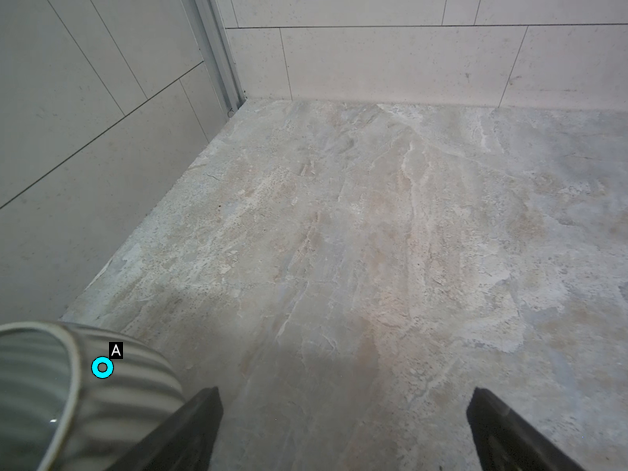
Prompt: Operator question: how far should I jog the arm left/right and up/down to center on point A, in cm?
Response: left 8.9 centimetres; up 0.8 centimetres

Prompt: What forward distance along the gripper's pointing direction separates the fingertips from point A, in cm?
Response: about 0.8 centimetres

